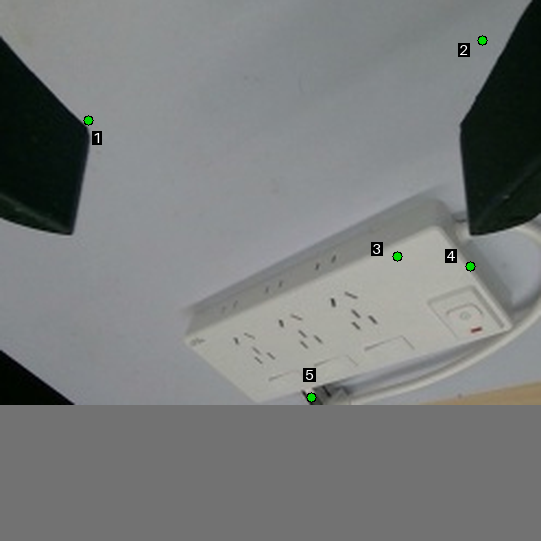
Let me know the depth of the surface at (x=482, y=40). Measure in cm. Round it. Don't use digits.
Twenty centimetres

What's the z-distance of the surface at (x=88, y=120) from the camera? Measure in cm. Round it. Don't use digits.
Twenty-nine centimetres

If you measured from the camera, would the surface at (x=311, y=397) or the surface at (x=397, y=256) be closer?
The surface at (x=397, y=256)

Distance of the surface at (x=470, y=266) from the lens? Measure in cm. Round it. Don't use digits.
Twenty-four centimetres

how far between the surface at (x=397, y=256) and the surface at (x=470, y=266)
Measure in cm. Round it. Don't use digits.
Four centimetres

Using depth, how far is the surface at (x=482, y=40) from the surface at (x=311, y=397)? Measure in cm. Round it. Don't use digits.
Twenty-nine centimetres

